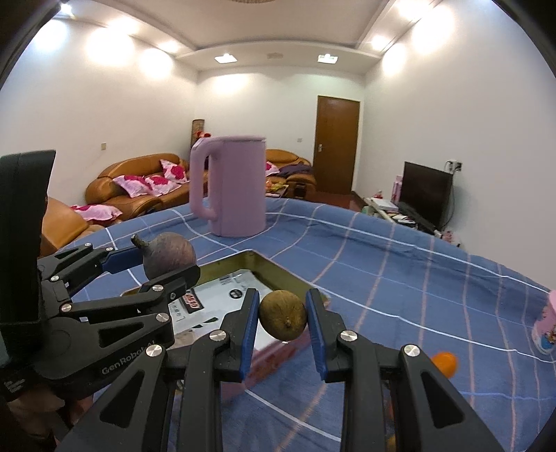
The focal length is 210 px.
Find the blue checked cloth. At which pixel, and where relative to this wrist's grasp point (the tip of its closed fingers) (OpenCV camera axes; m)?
(400,271), offset (0.213, 0.022, 0.209)

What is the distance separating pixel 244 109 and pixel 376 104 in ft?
8.35

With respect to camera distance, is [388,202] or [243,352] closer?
[243,352]

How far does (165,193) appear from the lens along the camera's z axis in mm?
2200

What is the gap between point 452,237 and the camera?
1.16 m

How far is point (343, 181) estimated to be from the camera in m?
4.18

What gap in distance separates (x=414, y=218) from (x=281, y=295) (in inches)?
74.78

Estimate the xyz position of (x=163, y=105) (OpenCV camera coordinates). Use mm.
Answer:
(-2007, -2303, 2723)

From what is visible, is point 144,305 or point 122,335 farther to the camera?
point 144,305

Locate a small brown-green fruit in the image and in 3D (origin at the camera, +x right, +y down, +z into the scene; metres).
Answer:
[283, 315], at (0.002, 0.039, 0.104)

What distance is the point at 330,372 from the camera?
0.06 meters

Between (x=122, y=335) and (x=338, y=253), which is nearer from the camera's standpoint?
(x=122, y=335)

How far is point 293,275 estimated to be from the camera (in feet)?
0.83

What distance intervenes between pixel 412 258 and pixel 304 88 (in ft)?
14.33

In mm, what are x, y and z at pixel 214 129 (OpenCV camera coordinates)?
(-1381, -2297, 3916)

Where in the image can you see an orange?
(445, 362)

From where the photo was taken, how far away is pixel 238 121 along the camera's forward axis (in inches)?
150.48

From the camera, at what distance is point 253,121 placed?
3.80 m

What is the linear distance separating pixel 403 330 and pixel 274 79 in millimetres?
4634

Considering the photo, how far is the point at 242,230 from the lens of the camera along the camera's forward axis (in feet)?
1.48
